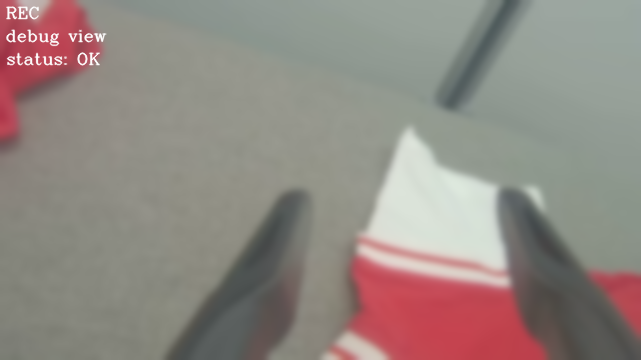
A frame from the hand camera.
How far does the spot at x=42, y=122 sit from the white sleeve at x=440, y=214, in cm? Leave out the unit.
22.2
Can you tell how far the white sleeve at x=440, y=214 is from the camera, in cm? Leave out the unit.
29.1
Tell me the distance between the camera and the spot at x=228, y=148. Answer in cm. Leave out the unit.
29.1
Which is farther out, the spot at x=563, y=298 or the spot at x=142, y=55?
spot at x=142, y=55
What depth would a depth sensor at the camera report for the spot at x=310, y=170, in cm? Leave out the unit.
29.9
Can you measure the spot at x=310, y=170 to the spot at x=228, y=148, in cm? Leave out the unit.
5.0
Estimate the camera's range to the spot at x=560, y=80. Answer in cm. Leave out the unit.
73.7
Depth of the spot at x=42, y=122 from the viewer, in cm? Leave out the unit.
26.2
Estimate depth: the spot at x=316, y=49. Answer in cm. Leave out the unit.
69.4
